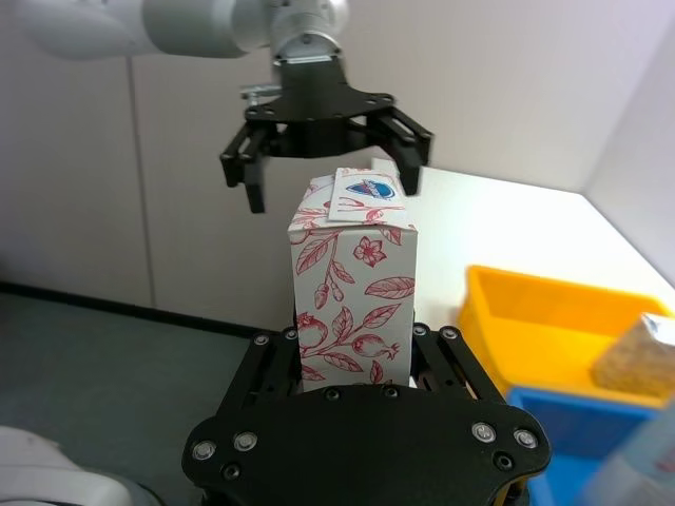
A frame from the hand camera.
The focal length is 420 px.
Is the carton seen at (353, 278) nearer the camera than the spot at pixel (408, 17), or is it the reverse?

the carton seen at (353, 278)

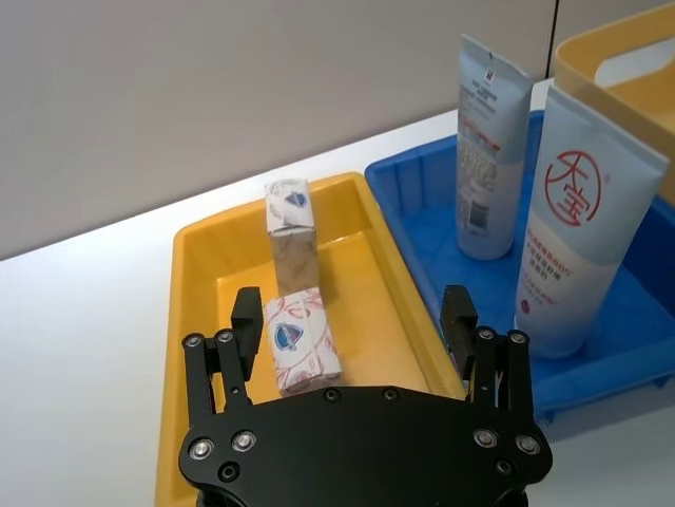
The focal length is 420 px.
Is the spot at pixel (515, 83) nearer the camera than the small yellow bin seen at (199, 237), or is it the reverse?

the spot at pixel (515, 83)

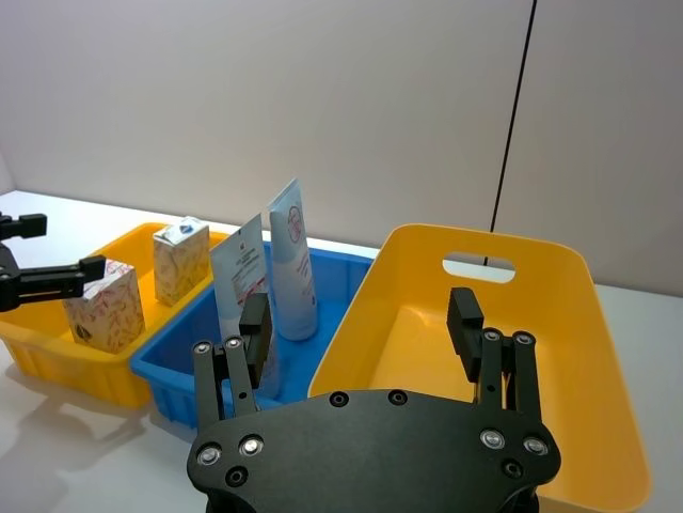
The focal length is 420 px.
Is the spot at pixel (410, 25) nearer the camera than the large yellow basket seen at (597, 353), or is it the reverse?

the large yellow basket seen at (597, 353)

